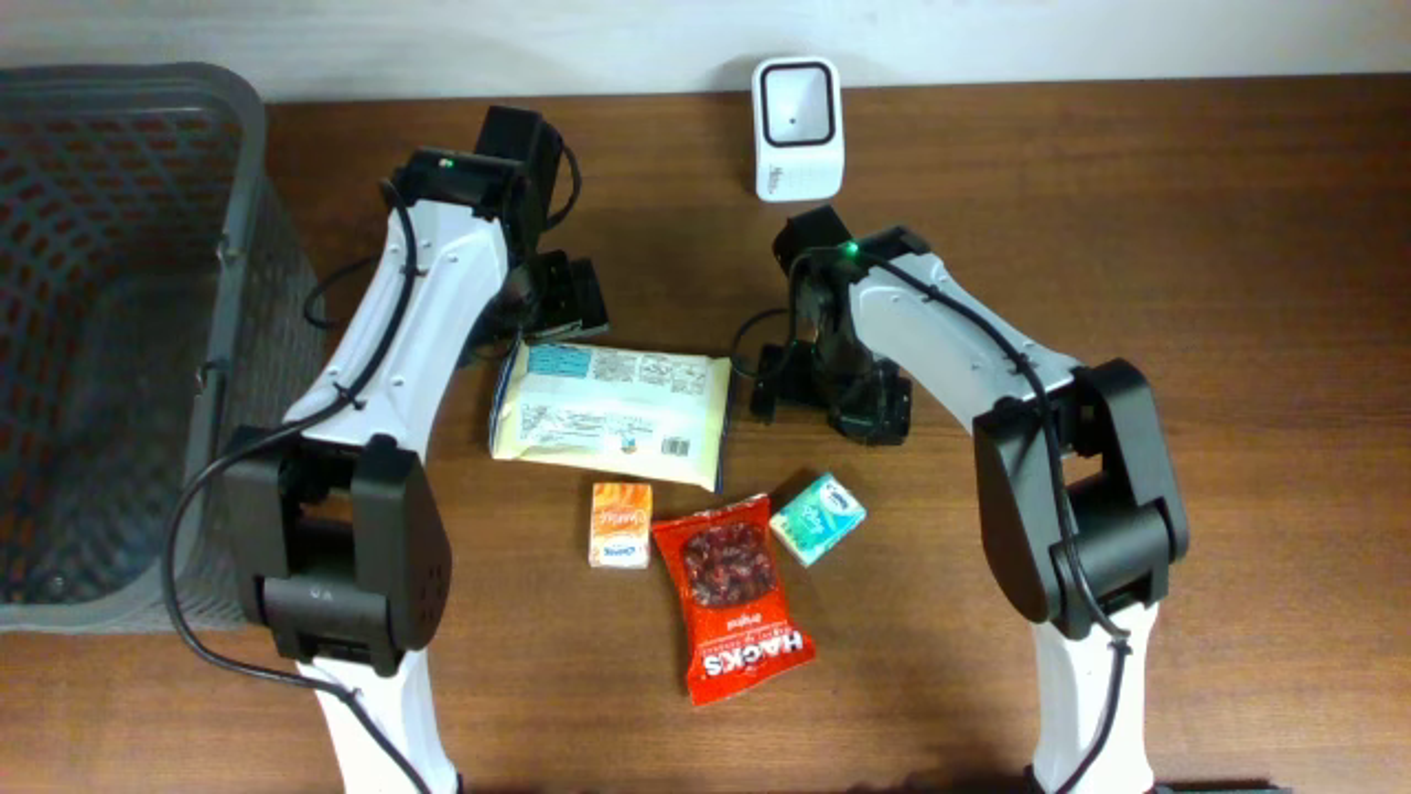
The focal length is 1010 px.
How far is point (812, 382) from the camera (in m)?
0.84
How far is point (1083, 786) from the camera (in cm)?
64.3
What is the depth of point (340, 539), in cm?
52.5
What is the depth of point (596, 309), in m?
0.82
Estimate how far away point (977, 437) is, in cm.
53.4
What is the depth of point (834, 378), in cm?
81.0
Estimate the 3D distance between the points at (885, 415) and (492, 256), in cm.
38.4
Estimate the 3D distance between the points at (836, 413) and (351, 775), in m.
0.46
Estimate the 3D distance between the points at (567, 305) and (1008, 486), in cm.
40.0
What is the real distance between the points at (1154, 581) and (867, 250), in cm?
28.5
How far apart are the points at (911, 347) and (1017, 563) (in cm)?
15.7
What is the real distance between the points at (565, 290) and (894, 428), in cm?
30.4
